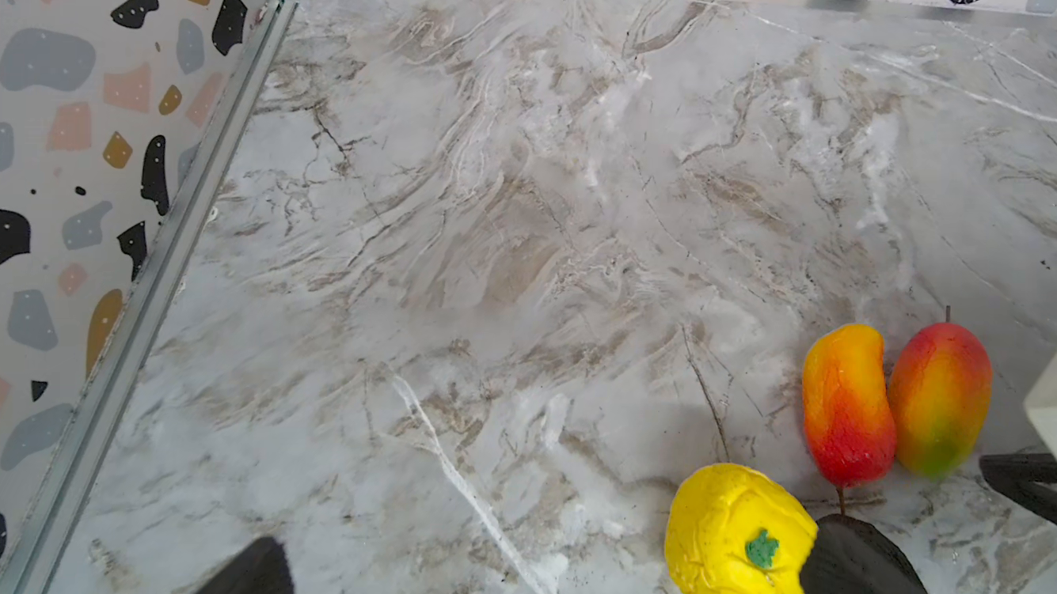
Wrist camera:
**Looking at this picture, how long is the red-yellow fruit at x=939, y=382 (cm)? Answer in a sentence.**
The span of the red-yellow fruit at x=939, y=382 along its longest direction is 8.0 cm.

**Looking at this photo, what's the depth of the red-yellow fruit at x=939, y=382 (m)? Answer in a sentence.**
The camera sees the red-yellow fruit at x=939, y=382 at a depth of 0.287 m.

